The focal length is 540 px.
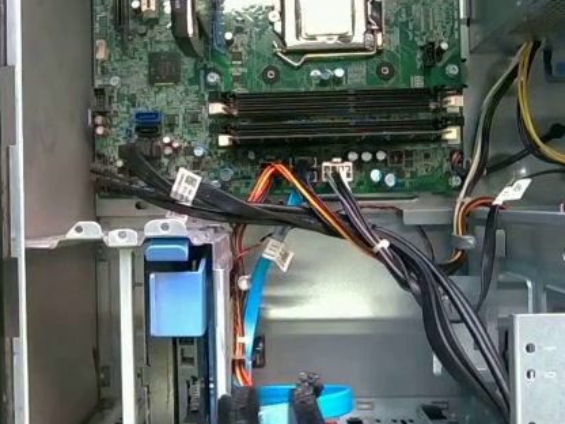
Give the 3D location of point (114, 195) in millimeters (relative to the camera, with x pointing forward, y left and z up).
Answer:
(356, 113, 11)

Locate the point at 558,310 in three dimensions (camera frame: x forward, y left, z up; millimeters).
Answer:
(246, -122, -43)

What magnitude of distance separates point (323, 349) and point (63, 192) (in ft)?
0.664

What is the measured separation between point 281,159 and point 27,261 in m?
0.167

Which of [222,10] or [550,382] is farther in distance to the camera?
[222,10]

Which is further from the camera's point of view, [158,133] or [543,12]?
[158,133]

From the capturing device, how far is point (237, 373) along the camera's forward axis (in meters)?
0.287

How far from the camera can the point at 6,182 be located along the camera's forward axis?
8.02 inches

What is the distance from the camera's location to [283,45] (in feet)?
1.166

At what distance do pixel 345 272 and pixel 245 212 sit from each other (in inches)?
4.43

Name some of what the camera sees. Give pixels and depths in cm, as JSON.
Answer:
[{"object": "motherboard", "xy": [216, 30], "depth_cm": 34.7}]

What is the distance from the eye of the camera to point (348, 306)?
377 mm

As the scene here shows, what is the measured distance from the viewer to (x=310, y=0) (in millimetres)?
352

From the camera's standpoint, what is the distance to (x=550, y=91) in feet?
1.211

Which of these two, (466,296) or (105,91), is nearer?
(466,296)

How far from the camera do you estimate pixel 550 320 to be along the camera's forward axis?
21.3cm

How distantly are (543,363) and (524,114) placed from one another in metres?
0.172

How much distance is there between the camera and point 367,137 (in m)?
0.348
